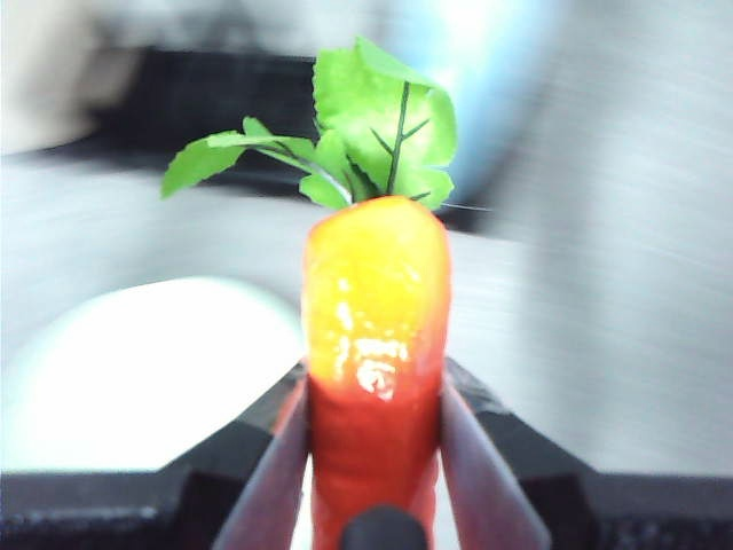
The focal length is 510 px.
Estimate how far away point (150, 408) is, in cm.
31.2
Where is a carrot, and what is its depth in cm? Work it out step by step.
Location: (378, 262)
Opposite edges: (308, 372), (441, 372)
Size in pixels = 441 - 308 = 133 px
True size ≈ 2.7 cm
Distance = focal length · true size / size in pixels = 510 · 2.7 / 133 = 10.4 cm
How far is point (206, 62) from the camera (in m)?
0.40
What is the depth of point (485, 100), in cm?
35.2
